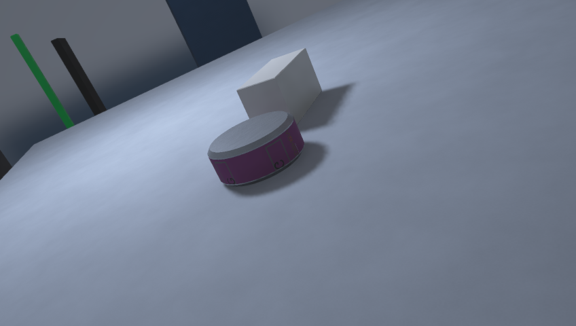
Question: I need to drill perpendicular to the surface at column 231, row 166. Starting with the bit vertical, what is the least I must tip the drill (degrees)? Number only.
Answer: 90

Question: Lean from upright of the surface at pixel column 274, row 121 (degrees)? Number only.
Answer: 90

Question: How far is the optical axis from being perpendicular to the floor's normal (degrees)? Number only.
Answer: 21

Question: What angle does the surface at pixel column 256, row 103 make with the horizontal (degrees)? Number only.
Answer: 90

